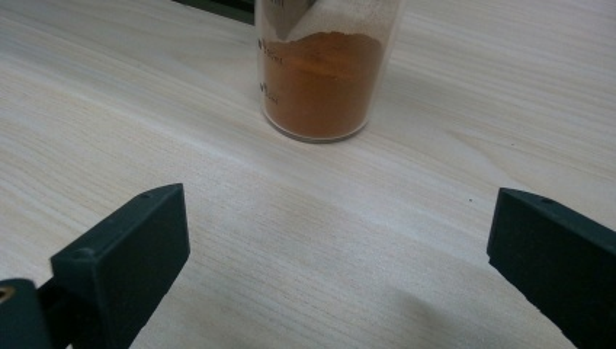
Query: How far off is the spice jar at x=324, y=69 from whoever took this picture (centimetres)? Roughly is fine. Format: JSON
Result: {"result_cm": 16}
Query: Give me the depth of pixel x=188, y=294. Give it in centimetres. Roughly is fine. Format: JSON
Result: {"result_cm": 14}
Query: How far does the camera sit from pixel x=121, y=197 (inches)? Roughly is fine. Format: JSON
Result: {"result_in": 6}
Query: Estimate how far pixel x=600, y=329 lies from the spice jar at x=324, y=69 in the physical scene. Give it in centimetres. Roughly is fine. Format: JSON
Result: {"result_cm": 14}
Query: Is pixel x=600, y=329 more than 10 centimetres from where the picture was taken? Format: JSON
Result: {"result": false}
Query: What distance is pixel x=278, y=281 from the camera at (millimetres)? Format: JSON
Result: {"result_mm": 144}
